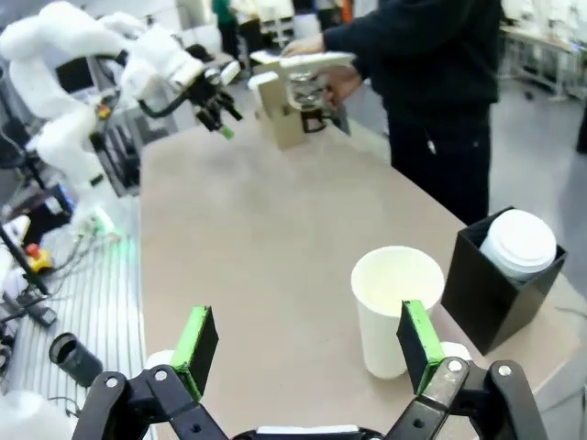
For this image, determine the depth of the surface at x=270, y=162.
34 inches
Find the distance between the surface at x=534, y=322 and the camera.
15 inches
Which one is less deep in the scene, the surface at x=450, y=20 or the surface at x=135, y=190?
the surface at x=450, y=20
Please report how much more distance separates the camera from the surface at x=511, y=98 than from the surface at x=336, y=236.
112 inches
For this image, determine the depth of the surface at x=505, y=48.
158 inches
